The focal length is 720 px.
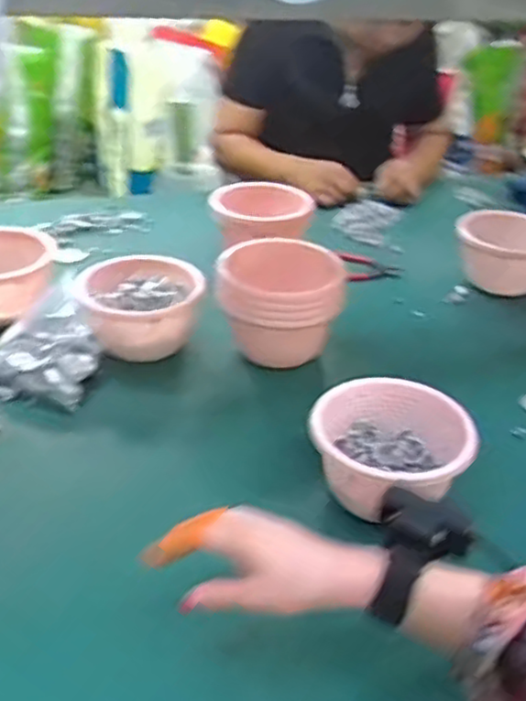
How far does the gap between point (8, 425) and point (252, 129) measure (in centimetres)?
94.7

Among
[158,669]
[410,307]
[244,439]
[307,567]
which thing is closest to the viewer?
[307,567]

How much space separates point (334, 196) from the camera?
141.9cm

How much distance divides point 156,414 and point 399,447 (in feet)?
0.94

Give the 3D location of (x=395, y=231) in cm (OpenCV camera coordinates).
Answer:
(24.0, -21.6, 130.4)

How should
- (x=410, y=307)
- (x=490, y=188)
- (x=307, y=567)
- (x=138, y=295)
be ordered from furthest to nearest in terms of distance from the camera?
(x=490, y=188)
(x=410, y=307)
(x=138, y=295)
(x=307, y=567)

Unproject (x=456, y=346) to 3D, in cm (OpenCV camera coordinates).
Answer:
(27.8, -0.6, 102.7)

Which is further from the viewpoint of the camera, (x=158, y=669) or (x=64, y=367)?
(x=64, y=367)

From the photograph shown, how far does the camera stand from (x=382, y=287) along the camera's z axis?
43.08 inches

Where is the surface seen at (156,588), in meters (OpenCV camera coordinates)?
(-0.092, 0.207, 0.627)

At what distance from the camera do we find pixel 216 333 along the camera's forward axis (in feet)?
3.02

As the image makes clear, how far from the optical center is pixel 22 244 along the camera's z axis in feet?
3.27

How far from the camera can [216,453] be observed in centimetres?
79.7

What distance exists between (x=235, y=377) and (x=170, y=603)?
1.075 feet

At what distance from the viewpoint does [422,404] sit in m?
0.74

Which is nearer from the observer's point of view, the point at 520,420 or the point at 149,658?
the point at 149,658

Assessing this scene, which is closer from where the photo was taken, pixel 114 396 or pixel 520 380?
pixel 114 396

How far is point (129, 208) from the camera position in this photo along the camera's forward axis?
1314mm

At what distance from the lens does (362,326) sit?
997mm

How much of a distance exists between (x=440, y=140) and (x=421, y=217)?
0.46m

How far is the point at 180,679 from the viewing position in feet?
1.95

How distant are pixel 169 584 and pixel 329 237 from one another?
751 millimetres

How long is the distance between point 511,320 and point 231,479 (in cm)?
51.8
